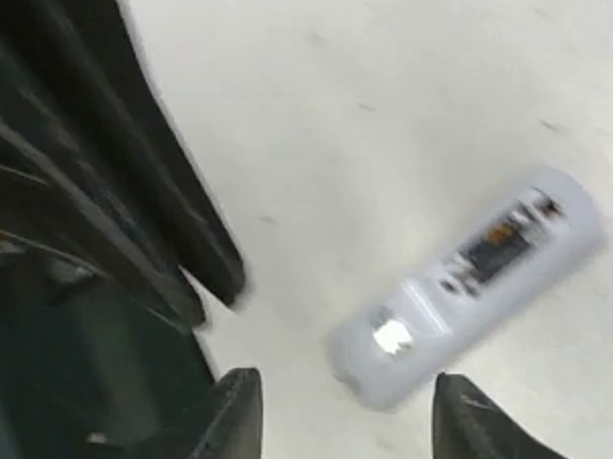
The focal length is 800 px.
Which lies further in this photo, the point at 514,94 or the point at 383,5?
the point at 383,5

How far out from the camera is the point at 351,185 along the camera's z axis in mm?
420

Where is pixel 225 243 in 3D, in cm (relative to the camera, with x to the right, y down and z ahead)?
(-1.5, 0.3, 15.5)

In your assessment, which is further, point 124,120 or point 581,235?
point 581,235

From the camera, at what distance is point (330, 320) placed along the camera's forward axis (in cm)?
40.7

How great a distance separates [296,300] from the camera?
0.42 meters

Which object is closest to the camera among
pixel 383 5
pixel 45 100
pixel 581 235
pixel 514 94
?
pixel 45 100

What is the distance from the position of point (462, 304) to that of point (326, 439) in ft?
0.33

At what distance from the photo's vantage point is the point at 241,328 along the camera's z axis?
428 mm

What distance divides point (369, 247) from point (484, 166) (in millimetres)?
70

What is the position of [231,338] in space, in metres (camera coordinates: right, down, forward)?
(-0.040, 0.059, 0.429)

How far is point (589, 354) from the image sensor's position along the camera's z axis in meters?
0.35

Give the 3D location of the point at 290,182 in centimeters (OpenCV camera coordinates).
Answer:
(-0.8, -2.5, 43.7)

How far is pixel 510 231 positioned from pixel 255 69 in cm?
18.7

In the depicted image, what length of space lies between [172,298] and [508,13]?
30.8 cm

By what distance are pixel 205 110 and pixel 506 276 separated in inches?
8.31

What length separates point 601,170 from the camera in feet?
1.20

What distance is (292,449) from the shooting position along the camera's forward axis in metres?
0.40

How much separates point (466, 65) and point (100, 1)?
28.9 cm

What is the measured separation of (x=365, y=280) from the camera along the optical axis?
40.3 cm

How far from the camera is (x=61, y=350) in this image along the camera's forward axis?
47.2 cm

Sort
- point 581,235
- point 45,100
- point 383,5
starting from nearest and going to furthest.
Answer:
1. point 45,100
2. point 581,235
3. point 383,5
